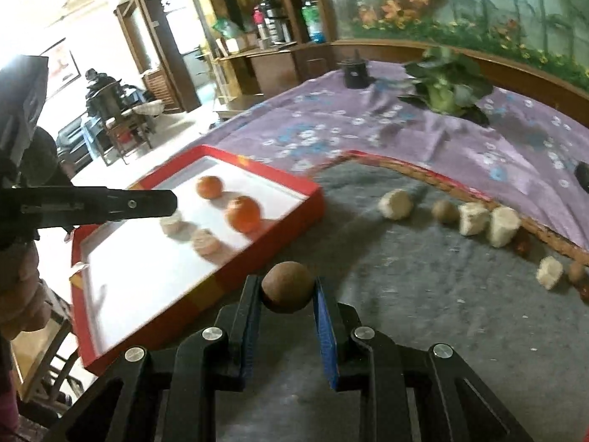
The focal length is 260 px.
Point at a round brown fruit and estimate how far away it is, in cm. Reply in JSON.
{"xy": [286, 292], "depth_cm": 10.6}
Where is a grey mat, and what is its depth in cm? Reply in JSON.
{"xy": [427, 298], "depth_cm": 16.4}
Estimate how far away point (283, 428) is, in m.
0.126
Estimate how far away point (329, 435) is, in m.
0.116
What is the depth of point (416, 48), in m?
0.942
